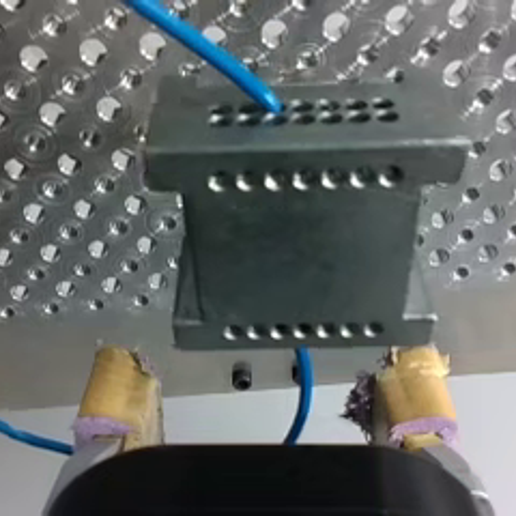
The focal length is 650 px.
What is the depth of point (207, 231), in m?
0.087
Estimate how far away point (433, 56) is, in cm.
21.6
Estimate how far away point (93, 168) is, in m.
0.241
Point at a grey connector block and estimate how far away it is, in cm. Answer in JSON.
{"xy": [299, 179], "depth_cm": 7.9}
